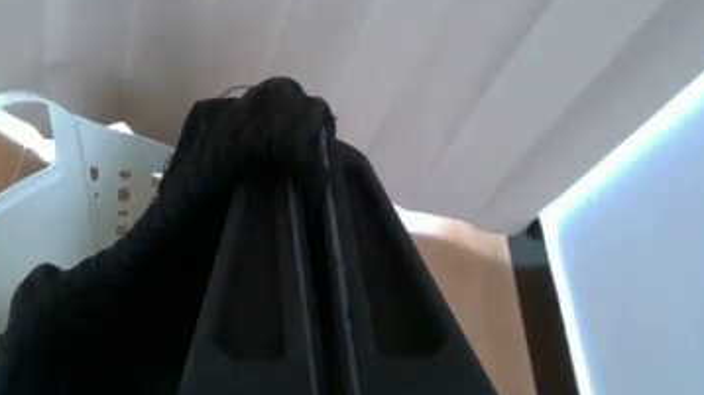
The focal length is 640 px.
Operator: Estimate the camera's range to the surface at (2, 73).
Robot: Roughly 83.5 cm
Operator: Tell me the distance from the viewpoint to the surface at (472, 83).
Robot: Roughly 85.8 cm
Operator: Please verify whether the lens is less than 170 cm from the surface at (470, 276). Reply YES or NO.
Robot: YES
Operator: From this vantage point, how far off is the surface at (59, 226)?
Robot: Roughly 67.1 cm
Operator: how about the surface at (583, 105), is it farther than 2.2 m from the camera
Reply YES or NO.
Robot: NO
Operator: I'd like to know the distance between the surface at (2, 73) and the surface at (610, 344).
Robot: Roughly 92.6 cm
